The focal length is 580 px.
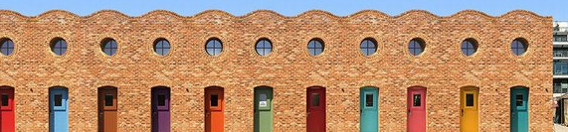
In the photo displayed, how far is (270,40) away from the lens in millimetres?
18253

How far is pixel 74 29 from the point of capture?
1780 centimetres

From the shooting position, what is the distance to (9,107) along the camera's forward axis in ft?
59.1

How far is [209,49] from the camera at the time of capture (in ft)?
60.1

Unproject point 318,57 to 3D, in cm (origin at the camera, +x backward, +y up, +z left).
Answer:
(-1829, 28, -108)

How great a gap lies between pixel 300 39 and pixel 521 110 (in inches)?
294

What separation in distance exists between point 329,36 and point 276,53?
1.75m

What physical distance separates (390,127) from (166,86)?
7.14 metres

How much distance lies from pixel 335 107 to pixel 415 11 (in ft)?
12.8

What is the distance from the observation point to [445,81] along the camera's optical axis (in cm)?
1860

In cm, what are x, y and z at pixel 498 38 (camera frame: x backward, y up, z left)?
(-1866, 87, -666)

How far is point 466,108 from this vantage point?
19.0 metres

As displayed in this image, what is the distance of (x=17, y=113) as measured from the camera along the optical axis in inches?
701

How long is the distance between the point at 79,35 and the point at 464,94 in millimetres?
12280

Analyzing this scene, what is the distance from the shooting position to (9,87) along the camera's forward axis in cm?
1792

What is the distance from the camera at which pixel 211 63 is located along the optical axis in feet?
59.3

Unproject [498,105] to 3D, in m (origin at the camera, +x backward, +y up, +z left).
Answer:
(-18.88, -1.24, -6.73)

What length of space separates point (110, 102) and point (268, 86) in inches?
198
